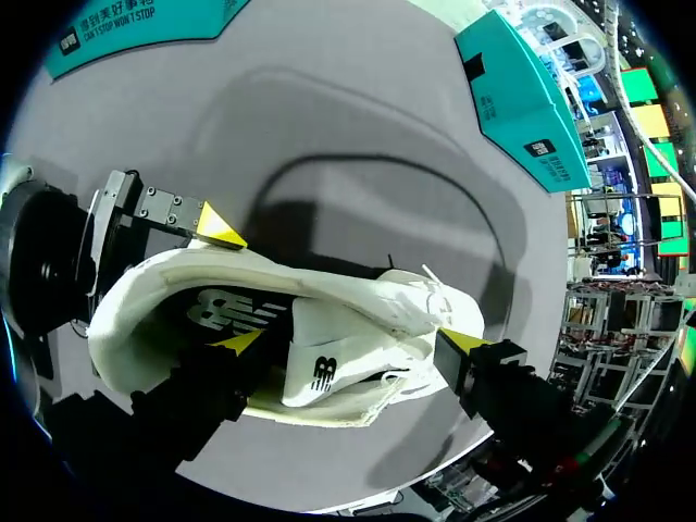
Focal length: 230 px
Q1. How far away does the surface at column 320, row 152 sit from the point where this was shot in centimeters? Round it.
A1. 19 centimetres

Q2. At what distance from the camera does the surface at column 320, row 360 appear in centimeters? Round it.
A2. 9 centimetres

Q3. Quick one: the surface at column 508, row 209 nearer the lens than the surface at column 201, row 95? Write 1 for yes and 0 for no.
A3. 0

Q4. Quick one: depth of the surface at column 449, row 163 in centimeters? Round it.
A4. 26 centimetres

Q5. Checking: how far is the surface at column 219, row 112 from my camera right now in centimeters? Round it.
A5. 15 centimetres

